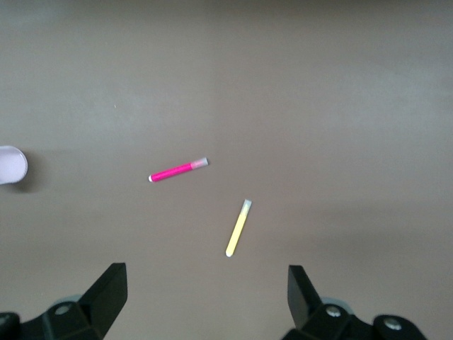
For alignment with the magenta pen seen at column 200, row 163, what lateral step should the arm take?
left: 0.05 m
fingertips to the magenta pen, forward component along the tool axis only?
roughly 0.44 m
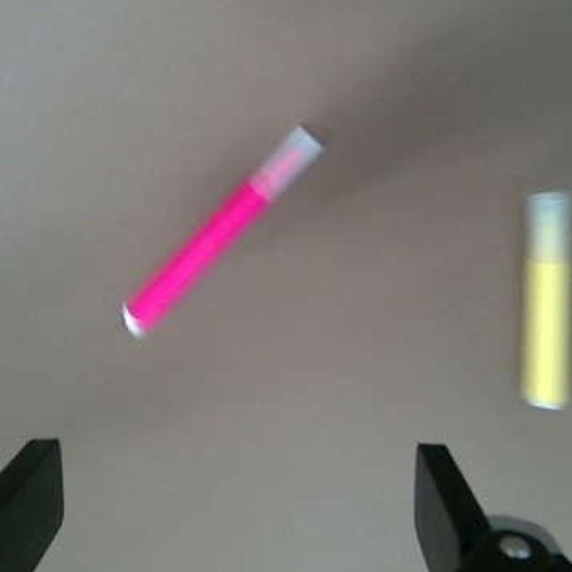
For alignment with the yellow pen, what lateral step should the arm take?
right: 0.15 m
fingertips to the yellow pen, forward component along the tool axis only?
roughly 0.17 m
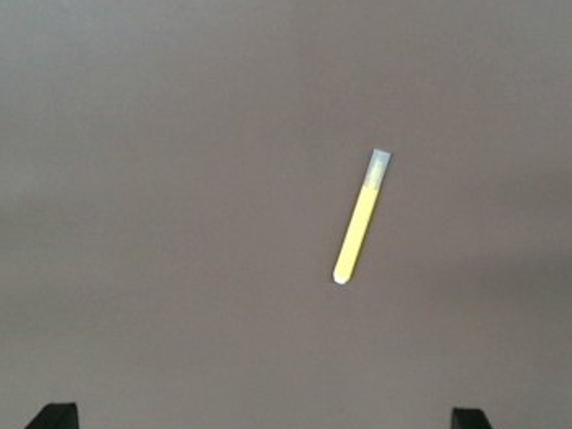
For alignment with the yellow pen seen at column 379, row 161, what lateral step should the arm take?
right: 0.08 m
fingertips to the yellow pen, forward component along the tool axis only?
roughly 0.42 m
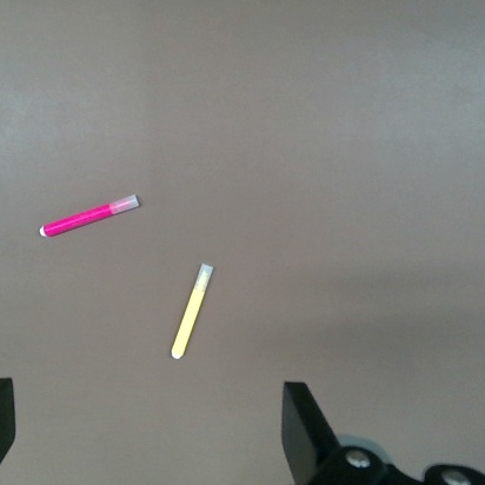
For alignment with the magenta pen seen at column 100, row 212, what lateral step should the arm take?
left: 0.09 m
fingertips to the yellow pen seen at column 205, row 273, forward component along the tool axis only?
roughly 0.44 m
